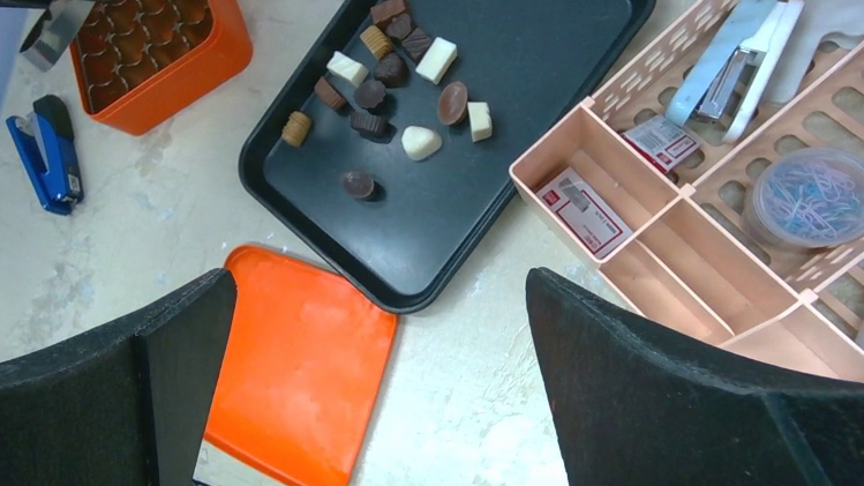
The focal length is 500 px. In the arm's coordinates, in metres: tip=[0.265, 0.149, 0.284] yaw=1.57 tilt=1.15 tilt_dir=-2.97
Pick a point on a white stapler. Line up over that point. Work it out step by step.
White stapler: pixel (734, 45)
Where the gripper would land: (506, 315)
Gap right in the picture ≈ 0.171 m
Gap up in the picture ≈ 0.179 m
Picture right, in the arm's axes = (cos(yaw), sin(yaw)) = (cos(1.57), sin(1.57)) = (0.001, 1.000)
Picture up, in the arm's axes = (-sin(yaw), cos(yaw)) = (-1.000, 0.001)
Move = gap right × picture right + gap up × picture up = 0.171 × (0.001, 1.000) + 0.179 × (-1.000, 0.001) = (-0.179, 0.171) m
Goal = tip + move = (0.265, 0.149) + (-0.179, 0.171) = (0.086, 0.320) m
Distance to move = √((-0.179)² + 0.171²) = 0.248 m
Lined up already (within 0.02 m)? 0.248 ≥ 0.02, so no
